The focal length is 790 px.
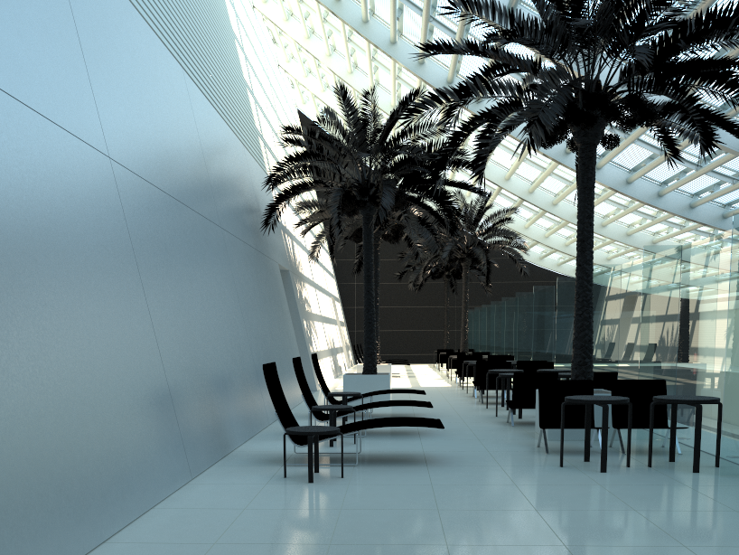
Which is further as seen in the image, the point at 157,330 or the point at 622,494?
the point at 157,330

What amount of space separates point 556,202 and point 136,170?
2193 centimetres

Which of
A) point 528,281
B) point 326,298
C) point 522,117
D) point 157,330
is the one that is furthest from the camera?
point 528,281

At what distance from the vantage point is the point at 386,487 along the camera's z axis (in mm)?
7383

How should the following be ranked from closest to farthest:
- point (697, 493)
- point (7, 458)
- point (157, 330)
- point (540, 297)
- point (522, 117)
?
point (7, 458)
point (697, 493)
point (157, 330)
point (522, 117)
point (540, 297)

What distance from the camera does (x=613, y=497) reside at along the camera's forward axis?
6879mm

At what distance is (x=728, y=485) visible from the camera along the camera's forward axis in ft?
24.4

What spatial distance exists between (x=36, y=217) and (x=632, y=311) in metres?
9.79

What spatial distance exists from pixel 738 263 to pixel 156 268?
6.01 meters

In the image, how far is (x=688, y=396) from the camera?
344 inches

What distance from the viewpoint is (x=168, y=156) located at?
10.7 metres

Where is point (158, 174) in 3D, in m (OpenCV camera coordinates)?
(-2.54, -1.21, 9.89)

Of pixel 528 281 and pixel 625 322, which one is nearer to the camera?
pixel 625 322

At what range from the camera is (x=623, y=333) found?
528 inches

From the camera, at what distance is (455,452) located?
969 centimetres

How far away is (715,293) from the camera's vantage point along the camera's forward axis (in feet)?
31.8

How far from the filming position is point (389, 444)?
10472mm

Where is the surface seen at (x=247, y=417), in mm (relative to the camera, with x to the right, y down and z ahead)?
(-1778, 2001, 11256)

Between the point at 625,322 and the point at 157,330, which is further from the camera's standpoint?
the point at 625,322

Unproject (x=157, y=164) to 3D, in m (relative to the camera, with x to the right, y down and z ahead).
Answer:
(-2.57, -1.32, 9.97)

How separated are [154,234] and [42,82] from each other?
2.40 meters

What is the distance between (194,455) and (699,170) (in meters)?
16.1

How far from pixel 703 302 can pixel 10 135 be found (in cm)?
803
